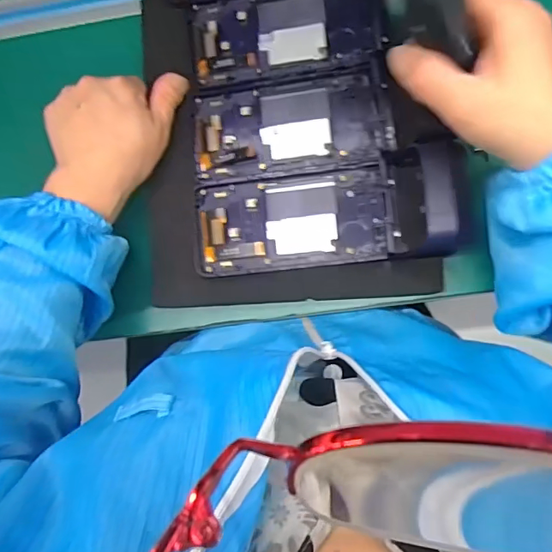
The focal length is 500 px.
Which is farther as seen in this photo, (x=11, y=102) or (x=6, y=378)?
(x=11, y=102)

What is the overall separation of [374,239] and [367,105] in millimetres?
112

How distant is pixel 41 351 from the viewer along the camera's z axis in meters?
0.365

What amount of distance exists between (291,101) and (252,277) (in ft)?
0.504

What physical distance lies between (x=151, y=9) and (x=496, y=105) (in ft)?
1.055

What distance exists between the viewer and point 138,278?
44.5cm

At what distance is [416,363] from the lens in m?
0.332

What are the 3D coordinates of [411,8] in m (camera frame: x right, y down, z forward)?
(0.072, -0.141, 0.266)

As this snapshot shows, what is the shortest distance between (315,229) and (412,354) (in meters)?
0.132

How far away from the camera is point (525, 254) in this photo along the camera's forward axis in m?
0.331

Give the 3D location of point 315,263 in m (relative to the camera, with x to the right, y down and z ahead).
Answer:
(0.034, -0.009, 0.407)

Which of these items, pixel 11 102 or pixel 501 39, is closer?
pixel 501 39

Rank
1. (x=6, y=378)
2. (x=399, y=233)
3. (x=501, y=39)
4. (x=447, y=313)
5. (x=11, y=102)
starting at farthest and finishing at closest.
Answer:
(x=11, y=102) → (x=447, y=313) → (x=399, y=233) → (x=6, y=378) → (x=501, y=39)

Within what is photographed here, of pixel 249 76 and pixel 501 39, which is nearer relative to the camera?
pixel 501 39

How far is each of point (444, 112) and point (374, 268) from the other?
151 millimetres

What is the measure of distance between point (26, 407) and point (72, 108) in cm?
22.9

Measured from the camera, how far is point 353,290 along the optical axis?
1.357 ft

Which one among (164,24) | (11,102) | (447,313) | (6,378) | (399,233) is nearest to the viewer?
(6,378)

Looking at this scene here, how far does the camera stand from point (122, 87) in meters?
0.414

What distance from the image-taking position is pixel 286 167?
1.394 feet

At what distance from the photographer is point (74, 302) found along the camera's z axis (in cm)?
39.0

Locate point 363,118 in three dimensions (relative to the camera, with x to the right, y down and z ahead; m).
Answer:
(0.074, -0.130, 0.418)

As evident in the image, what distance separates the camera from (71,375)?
1.295 feet
